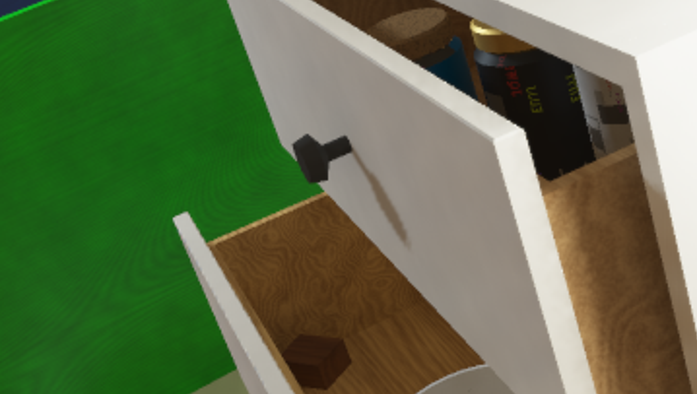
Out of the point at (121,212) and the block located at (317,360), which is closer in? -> The block located at (317,360)
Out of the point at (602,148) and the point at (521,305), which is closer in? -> The point at (521,305)
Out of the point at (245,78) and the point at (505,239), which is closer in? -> The point at (505,239)
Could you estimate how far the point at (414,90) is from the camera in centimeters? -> About 48.3 centimeters
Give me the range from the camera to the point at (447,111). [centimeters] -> About 45.1 centimeters
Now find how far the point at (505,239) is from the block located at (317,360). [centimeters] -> About 47.0 centimeters
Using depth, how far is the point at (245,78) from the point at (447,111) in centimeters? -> About 114.2 centimeters
